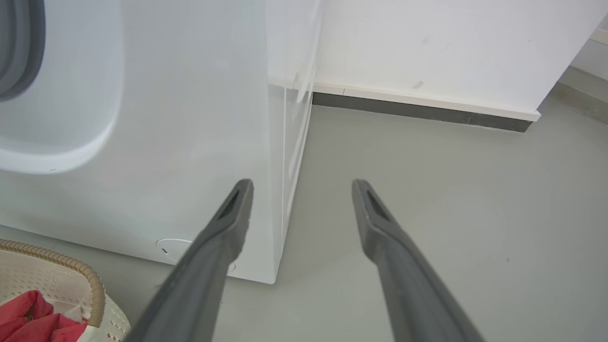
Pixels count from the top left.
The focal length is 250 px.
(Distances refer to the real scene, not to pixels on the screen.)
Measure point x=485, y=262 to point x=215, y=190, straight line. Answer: Straight line: 51.8 centimetres.
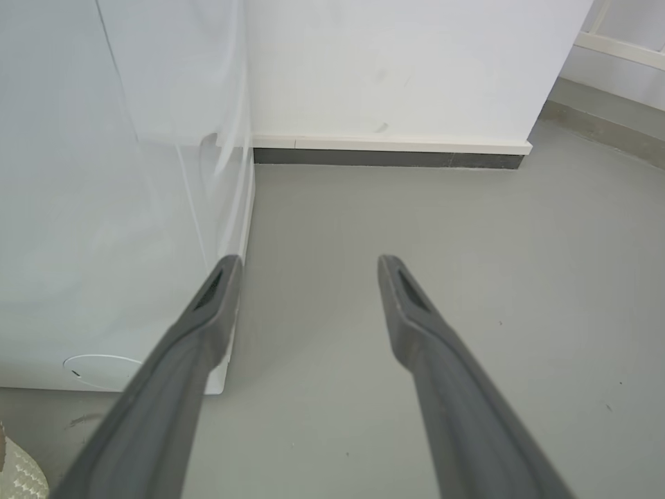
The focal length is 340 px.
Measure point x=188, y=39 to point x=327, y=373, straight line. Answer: Straight line: 43.6 centimetres.
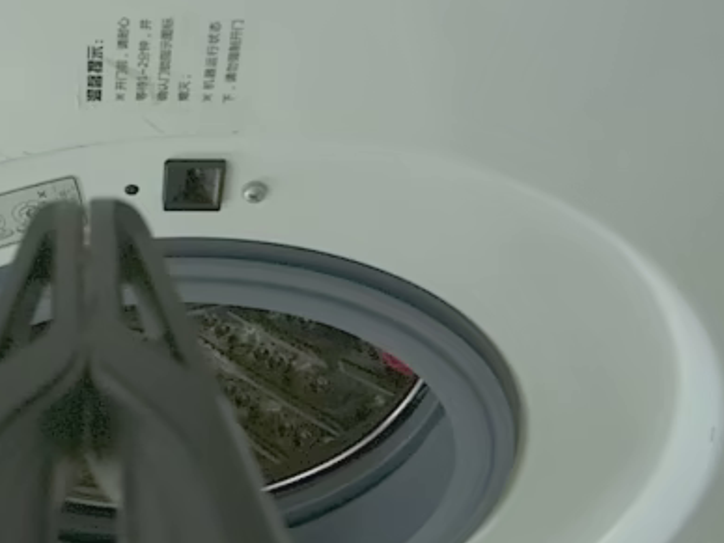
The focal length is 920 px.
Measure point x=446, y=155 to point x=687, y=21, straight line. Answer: Straight line: 7.8 centimetres.
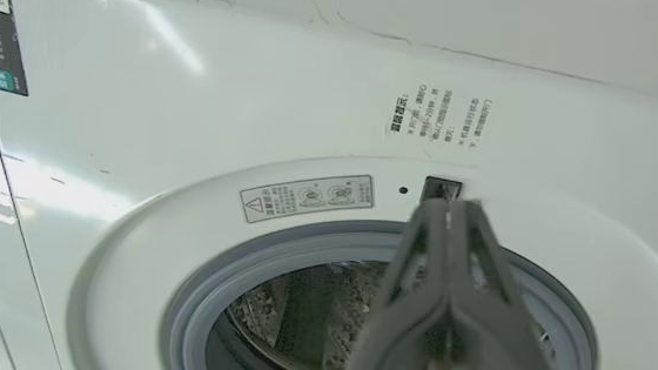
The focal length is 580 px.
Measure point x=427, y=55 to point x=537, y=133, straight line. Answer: Straight line: 7.1 centimetres.
